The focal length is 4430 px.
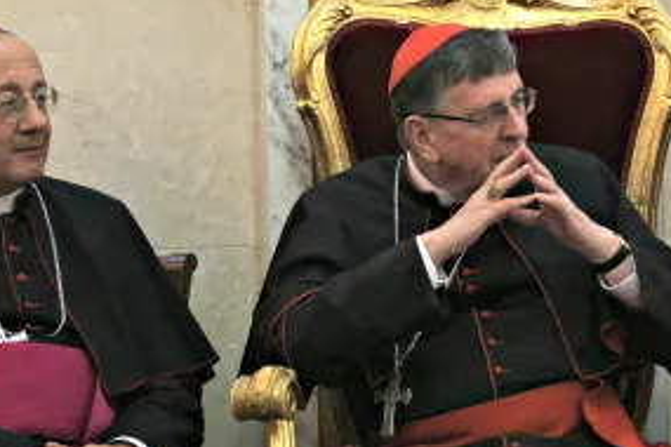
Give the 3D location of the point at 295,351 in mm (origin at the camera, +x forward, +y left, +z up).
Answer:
(8031, 72, -233)

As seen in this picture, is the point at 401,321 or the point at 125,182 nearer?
the point at 401,321

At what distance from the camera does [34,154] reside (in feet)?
27.0

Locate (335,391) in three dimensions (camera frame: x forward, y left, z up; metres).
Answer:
(8.61, 0.00, -0.33)

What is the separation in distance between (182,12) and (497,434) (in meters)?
2.01

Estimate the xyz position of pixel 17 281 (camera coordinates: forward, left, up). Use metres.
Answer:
(8.30, 0.59, -0.11)

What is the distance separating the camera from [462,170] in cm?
837

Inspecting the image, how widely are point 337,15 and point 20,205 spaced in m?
0.94

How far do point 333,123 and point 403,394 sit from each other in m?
1.03

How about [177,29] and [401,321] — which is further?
[177,29]

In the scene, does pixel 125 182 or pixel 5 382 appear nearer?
pixel 5 382

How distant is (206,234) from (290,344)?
1830 millimetres

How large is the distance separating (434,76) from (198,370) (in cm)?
79

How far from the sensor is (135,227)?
343 inches

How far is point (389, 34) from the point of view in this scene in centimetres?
913

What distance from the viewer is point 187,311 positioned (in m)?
8.63

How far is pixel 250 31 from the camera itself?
9.92m

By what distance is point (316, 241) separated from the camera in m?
8.43

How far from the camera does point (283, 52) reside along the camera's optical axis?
31.1ft

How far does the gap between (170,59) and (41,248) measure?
1475mm

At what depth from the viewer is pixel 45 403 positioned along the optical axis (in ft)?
26.6
